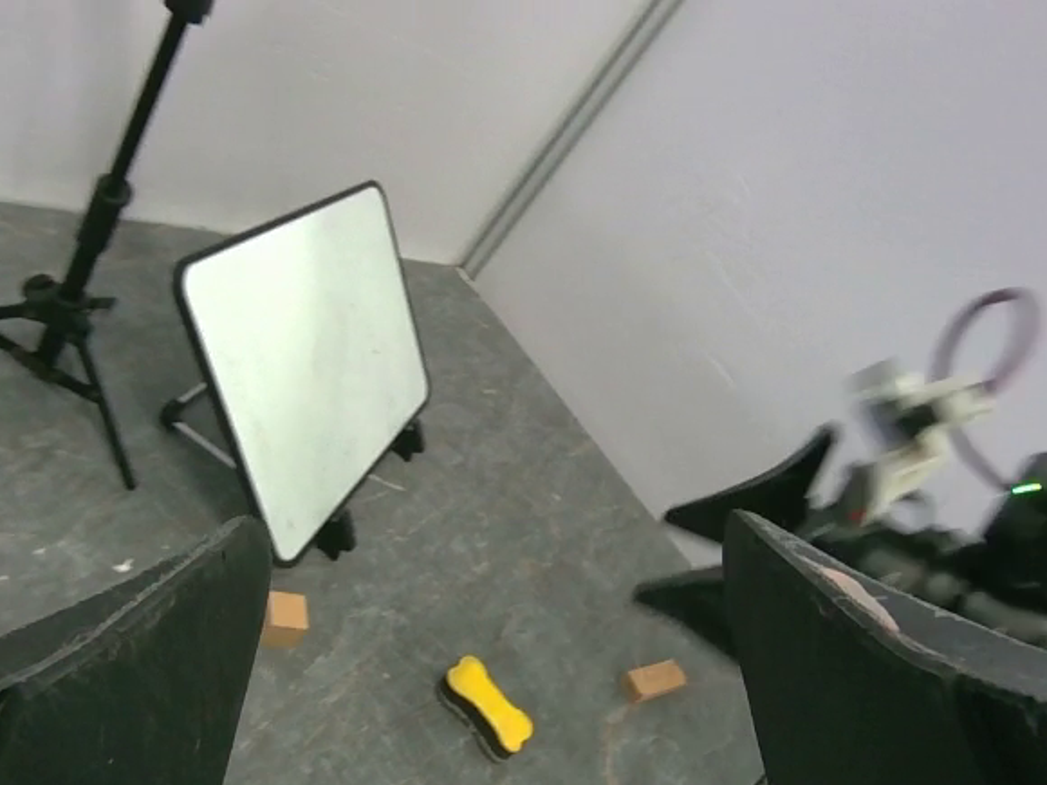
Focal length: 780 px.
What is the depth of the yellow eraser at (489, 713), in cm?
53.4
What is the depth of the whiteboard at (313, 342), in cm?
58.1
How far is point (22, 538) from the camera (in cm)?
44.6
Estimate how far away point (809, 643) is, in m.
0.113
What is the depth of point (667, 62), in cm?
91.0
